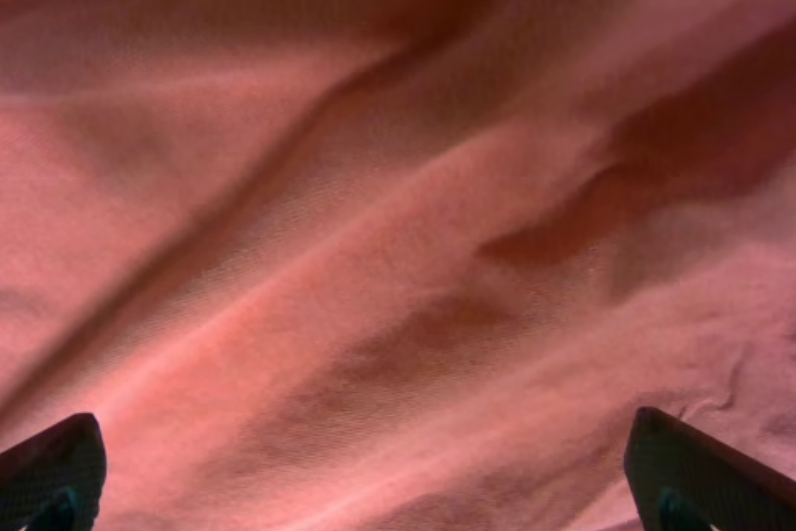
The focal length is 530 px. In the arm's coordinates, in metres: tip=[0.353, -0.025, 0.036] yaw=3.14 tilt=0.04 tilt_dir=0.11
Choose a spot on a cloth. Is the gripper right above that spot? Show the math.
Cloth: pixel (352, 222)
Where the gripper would land: (369, 317)
Offset right in the picture ≈ -0.004 m
Offset up in the picture ≈ 0.027 m
Picture right, in the arm's axes = (cos(yaw), sin(yaw)) = (cos(3.14), sin(3.14)) = (-1.000, 0.002)
Picture up, in the arm's axes = (-sin(yaw), cos(yaw)) = (-0.002, -1.000)
Move = offset right × picture right + offset up × picture up = -0.004 × (-1.000, 0.002) + 0.027 × (-0.002, -1.000) = (0.004, -0.027) m
New position = tip + move = (0.353, -0.025) + (0.004, -0.027) = (0.357, -0.052) m
Distance to move = √(0.004² + (-0.027)²) = 0.027 m
Lined up (within 0.02 m)? 0.027 ≥ 0.02, so no
